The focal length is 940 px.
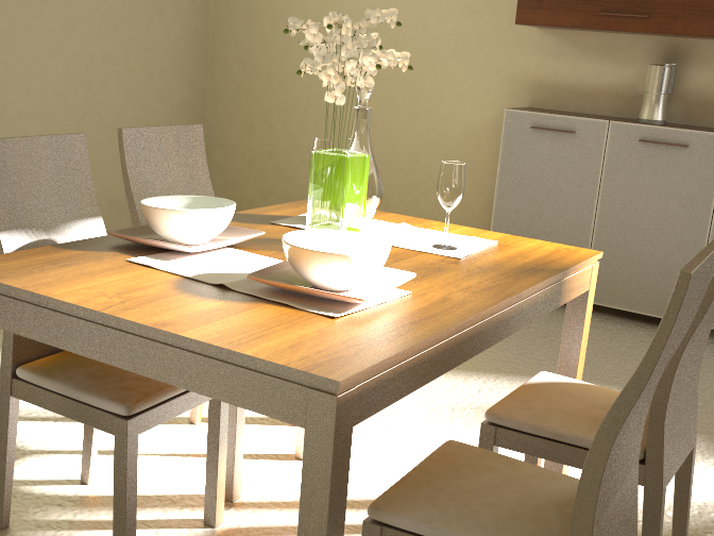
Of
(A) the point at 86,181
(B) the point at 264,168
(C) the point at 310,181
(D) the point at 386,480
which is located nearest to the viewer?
(C) the point at 310,181

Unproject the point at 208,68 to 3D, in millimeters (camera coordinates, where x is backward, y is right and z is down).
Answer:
(-6564, -1026, -1378)

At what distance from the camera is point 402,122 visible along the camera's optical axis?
19.2 feet

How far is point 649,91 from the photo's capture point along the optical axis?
15.9 ft

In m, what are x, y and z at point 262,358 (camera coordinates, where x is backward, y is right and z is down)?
(-1.58, -0.16, 0.15)

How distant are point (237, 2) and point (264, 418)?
383 centimetres

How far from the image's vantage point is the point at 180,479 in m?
2.82

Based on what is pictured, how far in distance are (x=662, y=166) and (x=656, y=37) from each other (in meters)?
0.74

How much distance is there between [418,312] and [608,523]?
0.55 m

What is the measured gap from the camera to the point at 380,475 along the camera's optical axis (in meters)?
2.95

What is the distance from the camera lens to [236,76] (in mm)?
6451

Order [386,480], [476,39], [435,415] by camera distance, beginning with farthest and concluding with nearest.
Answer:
[476,39] > [435,415] > [386,480]

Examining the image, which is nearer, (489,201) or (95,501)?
(95,501)

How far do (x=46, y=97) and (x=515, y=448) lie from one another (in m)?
4.07

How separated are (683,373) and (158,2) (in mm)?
4772

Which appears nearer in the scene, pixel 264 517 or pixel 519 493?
pixel 519 493

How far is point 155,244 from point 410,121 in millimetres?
3784

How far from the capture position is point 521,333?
458 cm

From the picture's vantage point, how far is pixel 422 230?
2.76 metres

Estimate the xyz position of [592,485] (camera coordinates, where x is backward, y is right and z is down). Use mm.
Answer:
(-1572, 395, 365)

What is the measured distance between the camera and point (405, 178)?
19.4 ft

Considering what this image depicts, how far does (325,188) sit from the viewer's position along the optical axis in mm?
2365

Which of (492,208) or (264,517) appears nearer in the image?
(264,517)
